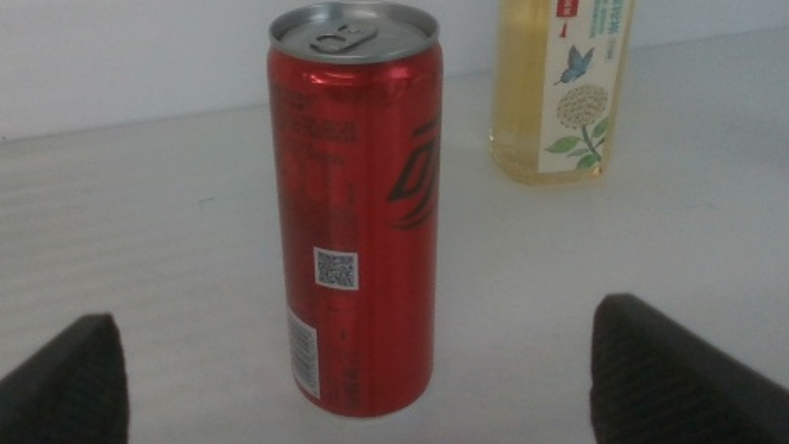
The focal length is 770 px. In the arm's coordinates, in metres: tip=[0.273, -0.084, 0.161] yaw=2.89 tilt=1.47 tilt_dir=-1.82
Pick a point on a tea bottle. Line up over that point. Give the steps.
Tea bottle: pixel (568, 29)
Where the gripper would land: below the image
Error right in the image ~ 0.112 m
Error up in the image ~ 0.283 m
Image right, in the arm's axes = (cos(yaw), sin(yaw)) = (cos(2.89), sin(2.89)) = (-0.969, 0.249)
Image up, in the arm's axes = (-sin(yaw), cos(yaw)) = (-0.249, -0.969)
Move = error right * image right + error up * image up = 0.112 * (-0.969, 0.249) + 0.283 * (-0.249, -0.969) = (-0.179, -0.246) m
Target = tip + move = (0.273, -0.084) + (-0.179, -0.246) = (0.094, -0.330) m
Length of the move = sqrt((-0.179)**2 + (-0.246)**2) = 0.304 m
Lined up before moving (within 0.02 m)? 0.304 >= 0.02, so no
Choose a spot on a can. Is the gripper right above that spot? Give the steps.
Can: pixel (353, 214)
Where the gripper would land: below the image
Error right in the image ~ 0.000 m
Error up in the image ~ 0.107 m
Image right, in the arm's axes = (cos(yaw), sin(yaw)) = (cos(2.89), sin(2.89)) = (-0.969, 0.249)
Image up, in the arm's axes = (-sin(yaw), cos(yaw)) = (-0.249, -0.969)
Move = error right * image right + error up * image up = 0.000 * (-0.969, 0.249) + 0.107 * (-0.249, -0.969) = (-0.027, -0.104) m
Target = tip + move = (0.273, -0.084) + (-0.027, -0.104) = (0.246, -0.188) m
Length of the move = sqrt((-0.027)**2 + (-0.104)**2) = 0.107 m
Lined up (within 0.02 m)? 0.107 >= 0.02, so no
